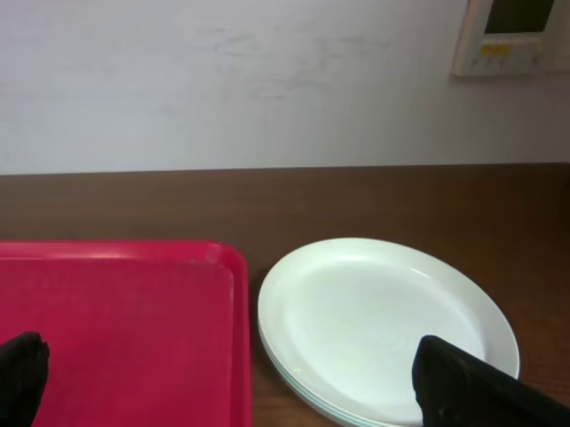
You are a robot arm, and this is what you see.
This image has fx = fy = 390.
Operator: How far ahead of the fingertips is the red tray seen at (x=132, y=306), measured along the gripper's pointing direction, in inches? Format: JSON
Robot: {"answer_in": 8.3}
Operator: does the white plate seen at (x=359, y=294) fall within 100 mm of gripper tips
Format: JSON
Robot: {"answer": false}
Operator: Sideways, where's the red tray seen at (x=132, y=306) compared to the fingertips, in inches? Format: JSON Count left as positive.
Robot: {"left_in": 3.5}
